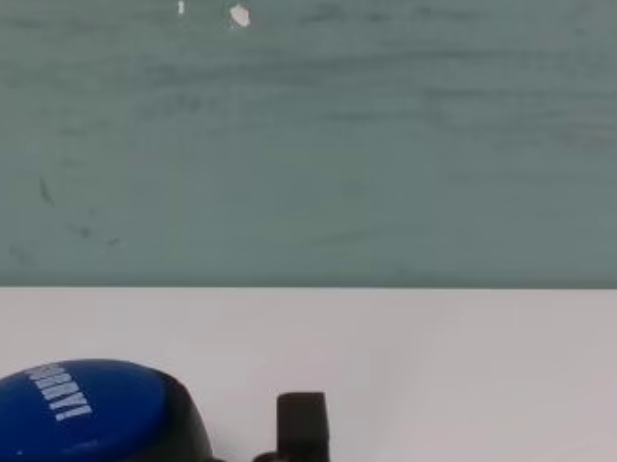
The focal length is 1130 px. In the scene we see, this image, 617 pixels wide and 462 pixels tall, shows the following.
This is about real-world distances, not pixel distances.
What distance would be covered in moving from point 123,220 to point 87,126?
1.84 inches

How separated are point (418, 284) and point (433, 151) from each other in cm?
6.2

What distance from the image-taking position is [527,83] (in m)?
0.468

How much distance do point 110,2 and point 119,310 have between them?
13.6 cm

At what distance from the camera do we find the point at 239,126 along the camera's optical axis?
503mm

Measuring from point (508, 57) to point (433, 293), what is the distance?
10.6 cm

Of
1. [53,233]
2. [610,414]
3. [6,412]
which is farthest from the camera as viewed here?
[53,233]

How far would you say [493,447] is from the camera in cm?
36.7

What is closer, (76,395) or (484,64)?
(76,395)

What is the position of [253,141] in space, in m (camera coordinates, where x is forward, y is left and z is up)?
(0.504, 0.025, 0.040)

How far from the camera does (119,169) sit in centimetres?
52.4

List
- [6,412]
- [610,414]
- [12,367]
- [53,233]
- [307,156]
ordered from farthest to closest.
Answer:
[53,233], [307,156], [12,367], [610,414], [6,412]

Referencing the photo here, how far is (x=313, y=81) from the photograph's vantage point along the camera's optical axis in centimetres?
48.8

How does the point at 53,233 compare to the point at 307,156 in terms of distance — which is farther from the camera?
the point at 53,233

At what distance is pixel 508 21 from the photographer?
0.461 meters

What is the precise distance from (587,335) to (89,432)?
0.694 feet

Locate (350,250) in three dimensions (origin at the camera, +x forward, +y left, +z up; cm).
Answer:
(51.0, -1.9, -0.9)

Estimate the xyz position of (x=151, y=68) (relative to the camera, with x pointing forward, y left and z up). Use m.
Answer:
(0.504, 0.070, 0.072)

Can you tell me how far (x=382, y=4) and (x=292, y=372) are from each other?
156mm

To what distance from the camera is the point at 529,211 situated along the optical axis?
0.486m

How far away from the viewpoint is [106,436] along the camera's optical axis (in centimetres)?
31.8

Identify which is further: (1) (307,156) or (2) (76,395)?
(1) (307,156)

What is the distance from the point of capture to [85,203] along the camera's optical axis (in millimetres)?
533
